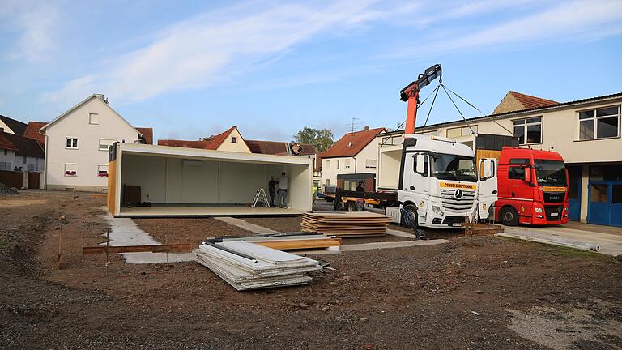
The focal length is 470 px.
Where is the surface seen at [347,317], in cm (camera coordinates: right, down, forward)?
(45, 176, 584)

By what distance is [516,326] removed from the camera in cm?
566

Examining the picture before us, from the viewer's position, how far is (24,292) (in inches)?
246

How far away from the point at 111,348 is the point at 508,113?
23.1 m

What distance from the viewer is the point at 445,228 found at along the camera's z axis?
1566 centimetres

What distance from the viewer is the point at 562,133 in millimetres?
21531

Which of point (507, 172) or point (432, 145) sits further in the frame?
point (507, 172)

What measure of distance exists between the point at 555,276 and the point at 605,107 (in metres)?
14.8

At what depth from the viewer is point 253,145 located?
62.0m

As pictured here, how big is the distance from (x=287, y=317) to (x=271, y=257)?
5.70 feet

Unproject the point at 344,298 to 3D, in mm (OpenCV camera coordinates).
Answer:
(481, 1768, 6766)

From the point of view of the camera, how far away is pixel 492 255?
10516 millimetres

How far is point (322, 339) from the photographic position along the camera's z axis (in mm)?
5012

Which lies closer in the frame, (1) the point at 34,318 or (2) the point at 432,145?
(1) the point at 34,318

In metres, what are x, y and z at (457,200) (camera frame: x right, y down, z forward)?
(4.62, 0.80, 14.84)

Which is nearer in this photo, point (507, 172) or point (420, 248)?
point (420, 248)

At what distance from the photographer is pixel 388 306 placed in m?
6.39

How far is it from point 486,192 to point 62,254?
13.0 metres

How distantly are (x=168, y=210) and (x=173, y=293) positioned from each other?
13813 mm

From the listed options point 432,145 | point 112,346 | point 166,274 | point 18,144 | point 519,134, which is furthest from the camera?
point 18,144

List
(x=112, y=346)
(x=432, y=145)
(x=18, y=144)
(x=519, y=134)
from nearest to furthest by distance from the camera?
(x=112, y=346) → (x=432, y=145) → (x=519, y=134) → (x=18, y=144)

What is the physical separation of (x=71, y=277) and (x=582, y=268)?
30.0 feet

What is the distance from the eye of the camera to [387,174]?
1750 cm
